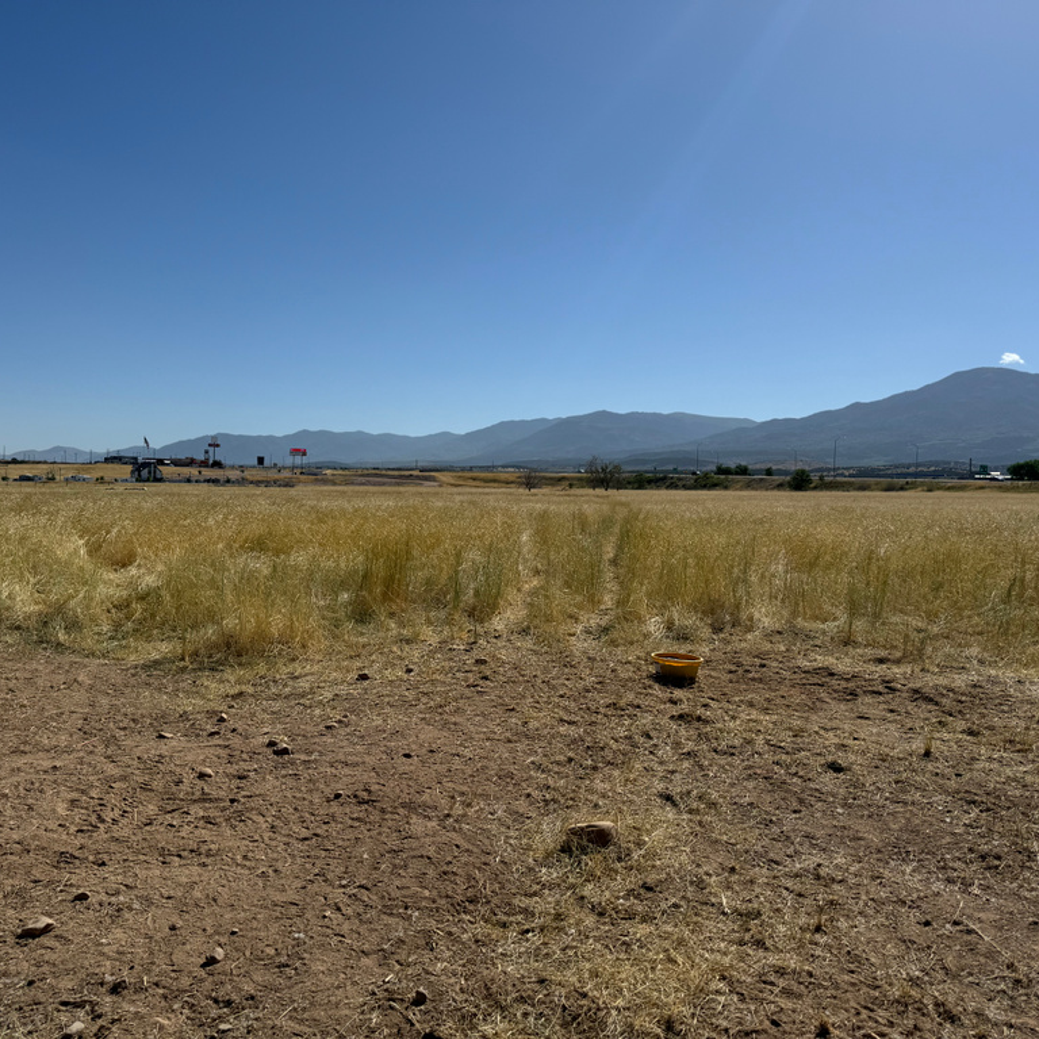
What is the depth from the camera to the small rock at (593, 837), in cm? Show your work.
Edge pixels: (561, 841), (618, 832)
Physical size across the view ~ 26.7 cm
Size in the image = sqrt((618 - 561)**2 + (841 - 832)**2) = 58 px
Focal length ~ 680 px
Depth = focal length * physical size / size in the image = 680 * 26.7 / 58 = 313.0 cm
